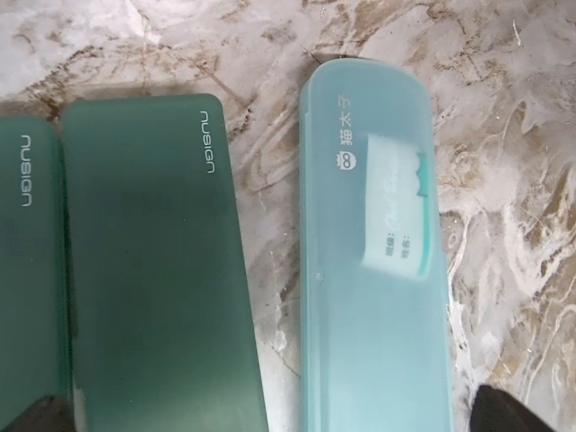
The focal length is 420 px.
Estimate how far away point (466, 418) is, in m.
0.223
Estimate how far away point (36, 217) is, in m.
0.160
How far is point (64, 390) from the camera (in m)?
0.152
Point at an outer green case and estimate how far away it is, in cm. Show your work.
Location: (167, 368)
Opposite edges: (77, 331), (250, 308)
Size in pixels = √((250 - 77)² + (331 - 308)²) = 175 px
True size ≈ 6.7 cm
Depth = focal length · true size / size in pixels = 420 · 6.7 / 175 = 16.1 cm
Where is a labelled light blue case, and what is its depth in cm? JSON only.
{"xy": [376, 399], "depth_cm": 19.3}
